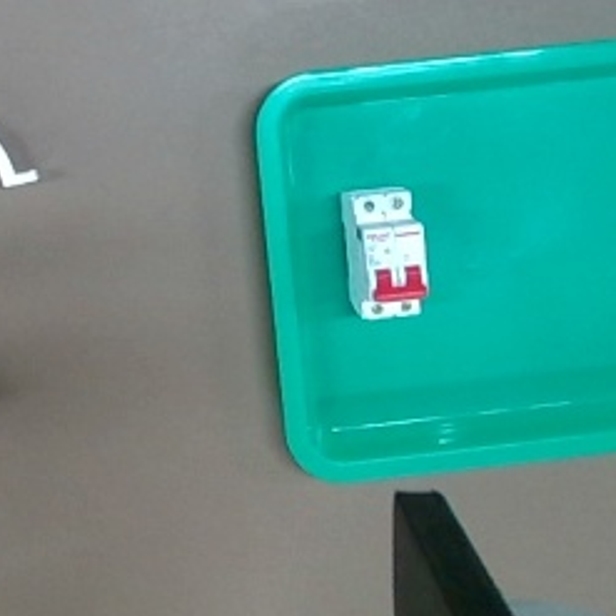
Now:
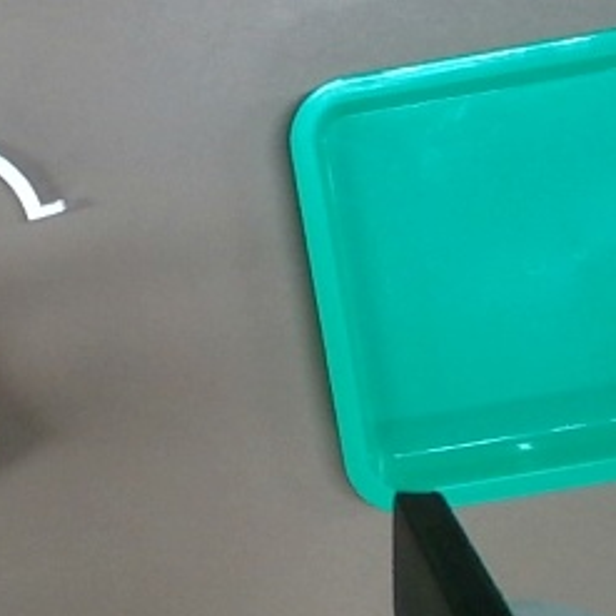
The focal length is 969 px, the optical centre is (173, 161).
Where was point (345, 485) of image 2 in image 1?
[285, 454]
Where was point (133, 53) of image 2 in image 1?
[113, 35]
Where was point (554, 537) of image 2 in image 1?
[473, 511]
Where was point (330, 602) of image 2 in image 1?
[262, 562]
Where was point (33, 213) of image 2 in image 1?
[7, 180]
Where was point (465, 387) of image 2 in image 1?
[401, 369]
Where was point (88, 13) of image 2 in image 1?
out of view
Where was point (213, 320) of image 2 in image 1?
[171, 292]
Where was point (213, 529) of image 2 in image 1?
[157, 489]
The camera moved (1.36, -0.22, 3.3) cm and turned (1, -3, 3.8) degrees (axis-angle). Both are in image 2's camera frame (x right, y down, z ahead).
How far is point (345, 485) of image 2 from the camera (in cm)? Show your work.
Same point in image 1: (285, 454)
Lens distortion: small
Without the rotation = (285, 454) rotated by (-1, 3, -3.8) degrees = (358, 465)
Parallax in y = 465 - 485 = -20 px
Pixels from centre = 465 - 161 = 304 px
Depth = (focal length × move down - pixels from centre × move ahead) / parallax = (969 × (-0.22) - 304 × 3.3) / (-20) = (-213.18 - 1003.2) / (-20) = -1216.38 / (-20) = 60.8 cm
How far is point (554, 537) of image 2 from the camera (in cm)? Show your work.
Same point in image 1: (473, 511)
Lens distortion: small
Without the rotation = (473, 511) rotated by (-1, 3, -3.8) degrees = (556, 514)
Parallax in y = 514 - 537 = -23 px
Pixels from centre = 514 - 161 = 353 px
Depth = (focal length × move down - pixels from centre × move ahead) / parallax = (969 × (-0.22) - 353 × 3.3) / (-23) = (-213.18 - 1164.9) / (-23) = -1378.08 / (-23) = 59.9 cm
